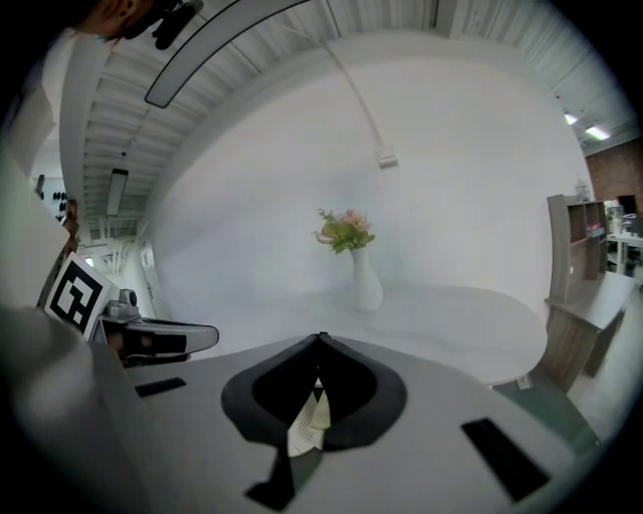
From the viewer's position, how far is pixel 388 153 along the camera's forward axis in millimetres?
571

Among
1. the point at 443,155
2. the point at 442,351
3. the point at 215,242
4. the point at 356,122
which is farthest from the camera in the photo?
the point at 215,242

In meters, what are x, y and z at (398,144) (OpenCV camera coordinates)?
(0.350, -0.527, 0.548)

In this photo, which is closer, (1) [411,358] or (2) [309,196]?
(1) [411,358]

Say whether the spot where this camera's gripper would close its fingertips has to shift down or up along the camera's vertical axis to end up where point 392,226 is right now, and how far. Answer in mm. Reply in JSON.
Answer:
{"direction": "up", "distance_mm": 197}

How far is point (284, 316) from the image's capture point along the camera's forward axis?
496mm

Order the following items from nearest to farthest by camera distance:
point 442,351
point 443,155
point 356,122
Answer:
point 442,351 < point 443,155 < point 356,122

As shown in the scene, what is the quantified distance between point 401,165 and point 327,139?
386mm

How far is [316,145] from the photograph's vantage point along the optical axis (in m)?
0.666

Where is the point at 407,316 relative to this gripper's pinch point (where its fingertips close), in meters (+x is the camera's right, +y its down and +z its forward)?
(0.217, 0.087, 0.222)

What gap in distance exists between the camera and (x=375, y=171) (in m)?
0.603

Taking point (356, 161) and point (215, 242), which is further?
point (215, 242)

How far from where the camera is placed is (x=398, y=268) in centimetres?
63.0

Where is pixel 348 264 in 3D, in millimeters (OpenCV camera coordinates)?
(125, 24, 701)

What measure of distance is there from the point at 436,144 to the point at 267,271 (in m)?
1.088

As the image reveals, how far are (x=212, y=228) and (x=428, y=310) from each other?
4.301 ft

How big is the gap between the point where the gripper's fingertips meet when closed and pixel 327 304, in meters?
0.431

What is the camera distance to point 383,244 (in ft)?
2.093

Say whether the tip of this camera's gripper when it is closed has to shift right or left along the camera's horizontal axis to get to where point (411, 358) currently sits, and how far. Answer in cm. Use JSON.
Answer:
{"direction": "right", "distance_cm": 15.1}

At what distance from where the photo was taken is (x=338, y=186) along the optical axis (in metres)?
0.666

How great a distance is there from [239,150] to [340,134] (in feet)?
2.252

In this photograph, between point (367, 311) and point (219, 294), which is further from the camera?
point (219, 294)

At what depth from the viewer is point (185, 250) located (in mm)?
1152

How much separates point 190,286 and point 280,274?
1.123 metres

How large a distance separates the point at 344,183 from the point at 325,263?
39.3 cm

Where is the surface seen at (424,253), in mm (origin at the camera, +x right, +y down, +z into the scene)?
(448, -26, 584)

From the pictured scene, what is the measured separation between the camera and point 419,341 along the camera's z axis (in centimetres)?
23.4
